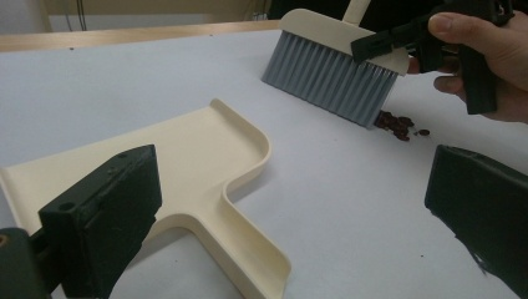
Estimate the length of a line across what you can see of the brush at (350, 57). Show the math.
Physical span: about 14.9 cm
Opposite edges: (279, 25), (395, 77)
Span in the image = sqrt((395 - 279)^2 + (77 - 25)^2) = 127 px
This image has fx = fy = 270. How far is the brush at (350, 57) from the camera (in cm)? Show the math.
Distance from the camera = focal length * physical span / span in the image = 270 * 14.9 / 127 = 31.7 cm
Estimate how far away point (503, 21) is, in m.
0.24
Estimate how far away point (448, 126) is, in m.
0.37
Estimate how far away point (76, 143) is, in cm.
21.2
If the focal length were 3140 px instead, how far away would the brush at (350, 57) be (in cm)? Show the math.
Distance from the camera = focal length * physical span / span in the image = 3140 * 14.9 / 127 = 368.4 cm
